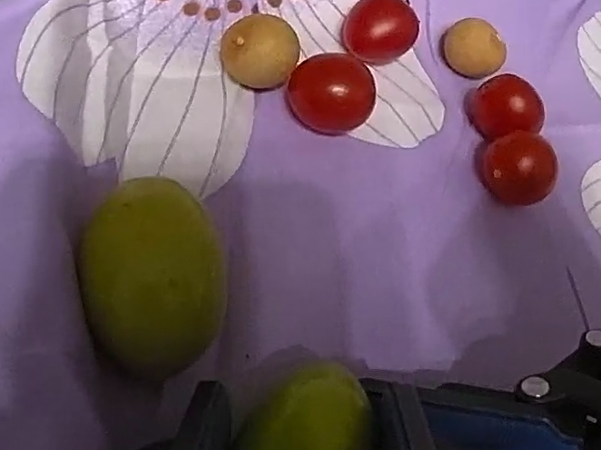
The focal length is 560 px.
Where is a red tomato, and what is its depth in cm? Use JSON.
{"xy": [329, 92], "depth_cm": 17.0}
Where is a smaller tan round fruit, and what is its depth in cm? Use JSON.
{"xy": [258, 47], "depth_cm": 16.7}
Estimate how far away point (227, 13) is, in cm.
18.9
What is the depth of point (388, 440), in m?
0.11
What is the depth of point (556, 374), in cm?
12.6
